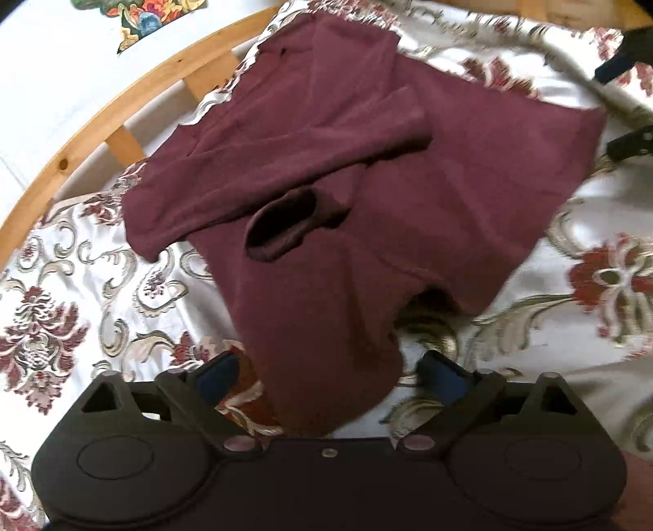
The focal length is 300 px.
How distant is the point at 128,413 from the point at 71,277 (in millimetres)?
398

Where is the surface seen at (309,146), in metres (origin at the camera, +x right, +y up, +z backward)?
(-0.021, 0.135, -0.284)

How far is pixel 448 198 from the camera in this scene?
19.5 centimetres

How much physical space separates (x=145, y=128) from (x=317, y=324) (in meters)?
0.552

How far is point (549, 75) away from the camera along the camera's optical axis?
0.214 metres

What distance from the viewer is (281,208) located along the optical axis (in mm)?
222

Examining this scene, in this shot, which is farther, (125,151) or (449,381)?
(125,151)

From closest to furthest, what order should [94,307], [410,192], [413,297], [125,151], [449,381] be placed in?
[449,381] < [413,297] < [410,192] < [94,307] < [125,151]

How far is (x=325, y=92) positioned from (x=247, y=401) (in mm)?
354

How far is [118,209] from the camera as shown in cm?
39.6

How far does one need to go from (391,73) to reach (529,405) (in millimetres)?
383

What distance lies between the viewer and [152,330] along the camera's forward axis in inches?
9.41

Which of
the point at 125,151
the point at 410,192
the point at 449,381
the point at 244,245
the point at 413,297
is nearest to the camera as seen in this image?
the point at 449,381

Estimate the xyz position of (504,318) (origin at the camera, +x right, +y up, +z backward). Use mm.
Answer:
(91, -19, -140)

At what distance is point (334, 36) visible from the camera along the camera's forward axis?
35.8 centimetres

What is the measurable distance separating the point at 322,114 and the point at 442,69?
0.163m

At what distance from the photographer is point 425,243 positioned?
18.0 cm

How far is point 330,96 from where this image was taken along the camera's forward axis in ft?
1.073

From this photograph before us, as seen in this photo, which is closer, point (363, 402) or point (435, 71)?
point (363, 402)

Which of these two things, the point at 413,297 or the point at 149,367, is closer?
the point at 413,297

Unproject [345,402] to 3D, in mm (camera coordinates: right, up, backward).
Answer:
(7, -59, -139)

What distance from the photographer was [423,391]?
0.139 meters

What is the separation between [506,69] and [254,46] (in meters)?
0.454
